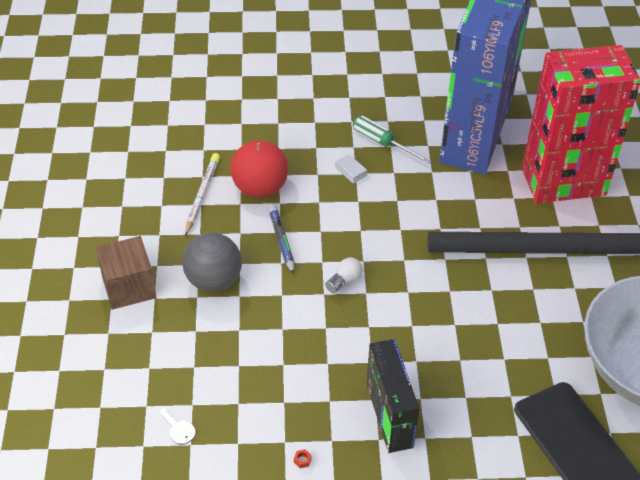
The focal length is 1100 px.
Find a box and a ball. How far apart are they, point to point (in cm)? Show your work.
Box: at (579, 122), depth ≈ 125.5 cm
Ball: at (212, 262), depth ≈ 120.5 cm
Difference across the image ≈ 44.2 cm
Depth difference = 125.5 - 120.5 = 5.0 cm
Distance = √(difference across the image² + depth difference²) = √(44.2² + 5.0²) = 44.5 cm
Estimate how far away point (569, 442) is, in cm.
111.9
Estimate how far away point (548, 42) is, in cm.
155.8
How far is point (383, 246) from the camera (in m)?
1.301
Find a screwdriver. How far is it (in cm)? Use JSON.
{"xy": [379, 134], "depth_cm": 140.2}
